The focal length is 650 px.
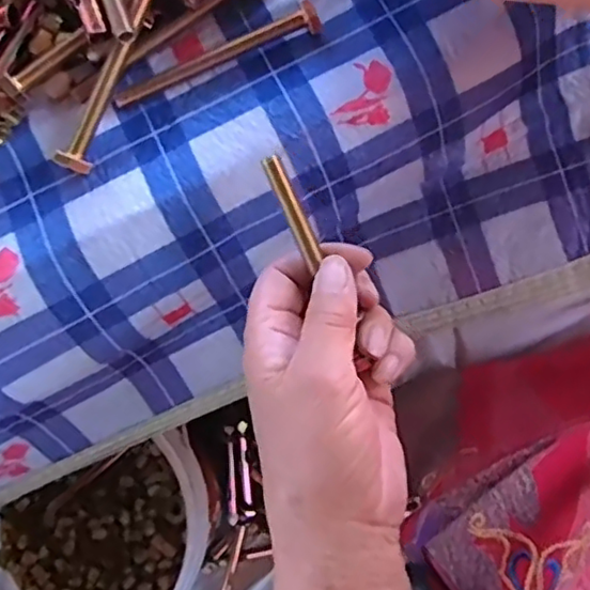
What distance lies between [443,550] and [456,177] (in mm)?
188

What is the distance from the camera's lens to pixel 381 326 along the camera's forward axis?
294 millimetres

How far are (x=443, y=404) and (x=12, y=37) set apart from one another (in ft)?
0.985

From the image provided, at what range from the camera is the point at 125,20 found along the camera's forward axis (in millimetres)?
282

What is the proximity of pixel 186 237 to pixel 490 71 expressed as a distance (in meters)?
0.170

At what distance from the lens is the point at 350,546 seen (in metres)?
0.248

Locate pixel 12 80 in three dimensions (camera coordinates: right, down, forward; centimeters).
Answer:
(-12.9, -9.8, 29.4)

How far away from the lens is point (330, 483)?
9.63 inches

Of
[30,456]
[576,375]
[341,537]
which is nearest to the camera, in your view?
[341,537]

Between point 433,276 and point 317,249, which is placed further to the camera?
point 433,276

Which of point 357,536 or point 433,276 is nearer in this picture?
point 357,536

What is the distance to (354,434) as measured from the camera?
0.250 meters

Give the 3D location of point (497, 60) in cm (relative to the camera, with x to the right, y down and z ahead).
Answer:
(10.1, -11.7, 30.6)

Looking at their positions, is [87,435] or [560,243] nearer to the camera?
[560,243]

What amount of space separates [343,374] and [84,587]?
502 millimetres

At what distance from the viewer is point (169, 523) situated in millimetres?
648

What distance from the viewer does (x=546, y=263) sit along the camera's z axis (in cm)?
35.9

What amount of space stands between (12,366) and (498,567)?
22.7cm

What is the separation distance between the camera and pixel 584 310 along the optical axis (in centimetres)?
36.3

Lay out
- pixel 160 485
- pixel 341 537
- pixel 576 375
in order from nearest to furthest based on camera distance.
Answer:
pixel 341 537 < pixel 576 375 < pixel 160 485

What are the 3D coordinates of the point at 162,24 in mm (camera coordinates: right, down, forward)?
(-65, -133, 308)

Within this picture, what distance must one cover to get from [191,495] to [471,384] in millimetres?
316

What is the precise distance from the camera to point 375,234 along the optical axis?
14.36 inches
